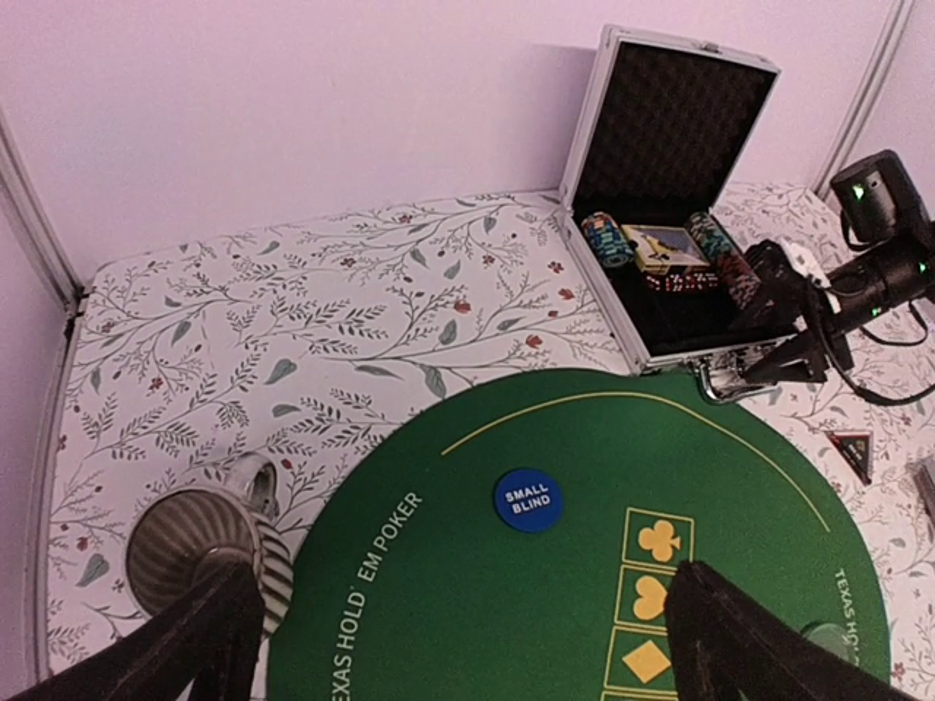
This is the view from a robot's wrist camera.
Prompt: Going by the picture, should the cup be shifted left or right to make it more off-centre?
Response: left

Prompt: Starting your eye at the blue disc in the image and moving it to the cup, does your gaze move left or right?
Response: left

